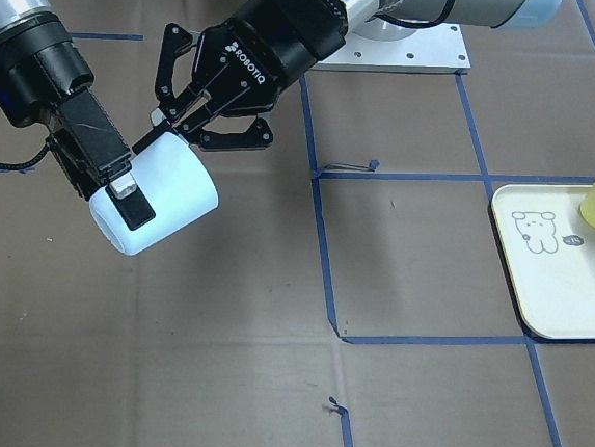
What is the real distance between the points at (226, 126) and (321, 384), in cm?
38.8
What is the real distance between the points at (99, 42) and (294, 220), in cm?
41.1
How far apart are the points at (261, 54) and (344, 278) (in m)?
0.41
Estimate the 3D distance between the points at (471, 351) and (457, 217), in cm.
18.7
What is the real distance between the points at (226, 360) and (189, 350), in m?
0.04
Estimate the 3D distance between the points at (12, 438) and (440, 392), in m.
0.49
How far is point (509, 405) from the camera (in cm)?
83.4
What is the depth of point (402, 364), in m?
0.86
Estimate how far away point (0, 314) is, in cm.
86.1
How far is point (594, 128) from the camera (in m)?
1.05
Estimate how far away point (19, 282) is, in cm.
88.6
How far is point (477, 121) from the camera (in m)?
1.04
